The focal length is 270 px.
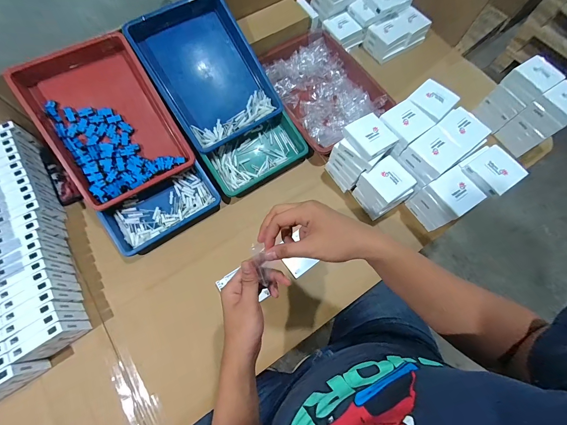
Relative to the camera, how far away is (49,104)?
1.813ft

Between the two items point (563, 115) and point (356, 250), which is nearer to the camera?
point (356, 250)

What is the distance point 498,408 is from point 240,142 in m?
0.634

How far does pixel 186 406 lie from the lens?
1.732 feet

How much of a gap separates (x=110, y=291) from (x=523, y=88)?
3.407 feet

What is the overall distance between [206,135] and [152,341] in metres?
0.467

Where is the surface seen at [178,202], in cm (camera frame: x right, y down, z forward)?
(-24.7, -2.4, 63.2)

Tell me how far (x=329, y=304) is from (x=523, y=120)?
0.648 m

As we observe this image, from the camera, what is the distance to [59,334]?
473mm

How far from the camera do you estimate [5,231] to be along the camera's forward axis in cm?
53.3

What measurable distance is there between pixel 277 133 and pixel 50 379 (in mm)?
705

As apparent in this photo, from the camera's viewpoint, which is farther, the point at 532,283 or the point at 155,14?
the point at 532,283

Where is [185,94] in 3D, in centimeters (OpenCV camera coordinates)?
(-23.0, -27.9, 63.3)

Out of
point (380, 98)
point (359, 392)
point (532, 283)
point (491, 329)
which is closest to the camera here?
point (359, 392)

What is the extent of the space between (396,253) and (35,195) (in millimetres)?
695

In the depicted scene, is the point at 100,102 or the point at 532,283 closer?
the point at 100,102

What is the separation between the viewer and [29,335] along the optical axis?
46.8cm

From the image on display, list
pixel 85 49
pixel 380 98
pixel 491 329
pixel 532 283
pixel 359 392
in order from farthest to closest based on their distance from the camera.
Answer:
pixel 532 283 → pixel 380 98 → pixel 85 49 → pixel 491 329 → pixel 359 392

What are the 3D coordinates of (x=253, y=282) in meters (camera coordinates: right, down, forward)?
(-0.042, 0.096, 0.370)

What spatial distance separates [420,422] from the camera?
22.2 cm

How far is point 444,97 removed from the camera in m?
0.591

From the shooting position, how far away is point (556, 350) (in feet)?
0.909

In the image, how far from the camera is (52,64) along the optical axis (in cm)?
53.8
